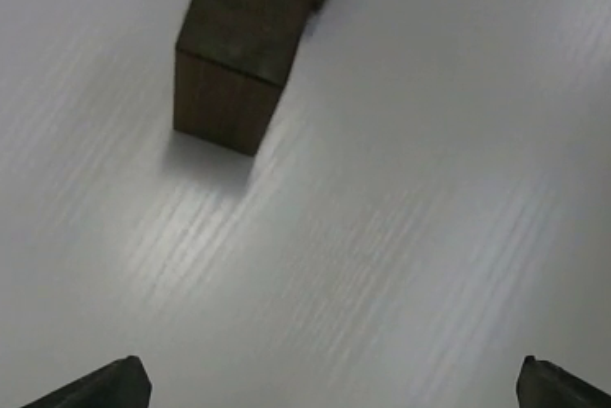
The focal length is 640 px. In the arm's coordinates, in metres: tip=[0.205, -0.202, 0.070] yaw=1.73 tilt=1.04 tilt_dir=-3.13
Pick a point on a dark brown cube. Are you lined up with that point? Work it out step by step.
Dark brown cube: at (248, 15)
Where the gripper would land if it went straight down: (286, 385)
Offset right in the picture ~ -0.019 m
Offset up in the picture ~ 0.094 m
Picture right, in the arm's axes = (cos(yaw), sin(yaw)) = (cos(1.73), sin(1.73)) = (-0.159, 0.987)
Picture up, in the arm's axes = (-sin(yaw), cos(yaw)) = (-0.987, -0.159)
Move = offset right * picture right + offset up * picture up = -0.019 * (-0.159, 0.987) + 0.094 * (-0.987, -0.159) = (-0.090, -0.034) m
New position = tip + move = (0.205, -0.202) + (-0.090, -0.034) = (0.115, -0.236) m
Distance to move = sqrt((-0.090)**2 + (-0.034)**2) = 0.096 m
Lined up (within 0.02 m)? 0.096 >= 0.02, so no
